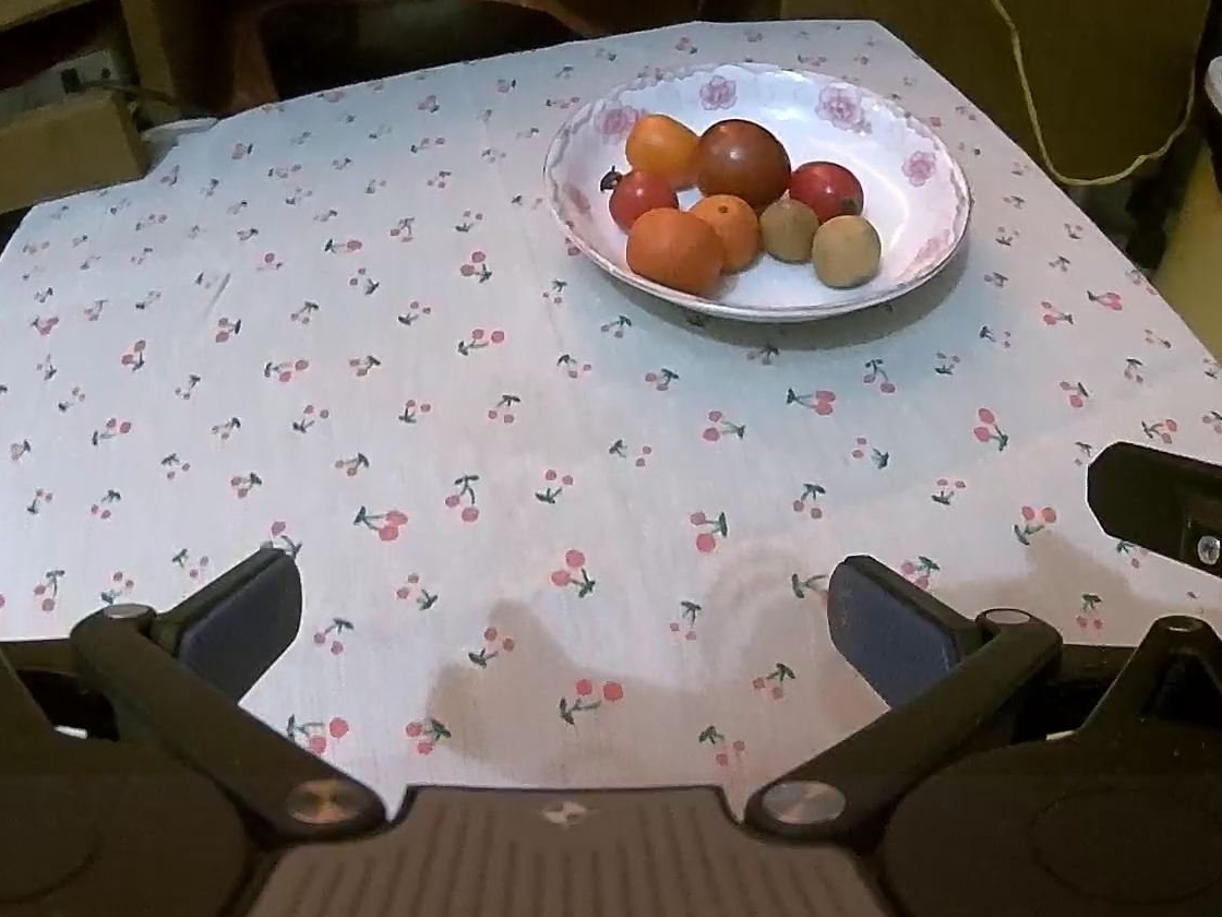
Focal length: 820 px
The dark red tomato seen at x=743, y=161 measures 1.6 inches across.
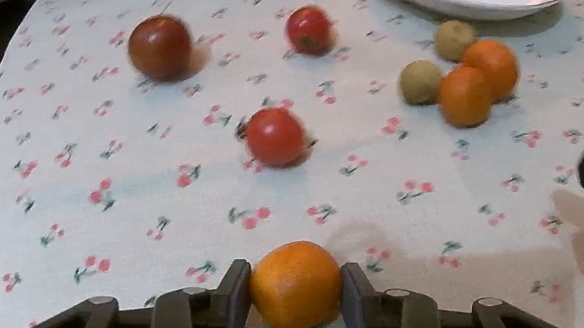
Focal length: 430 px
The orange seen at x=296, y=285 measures 1.3 inches across.
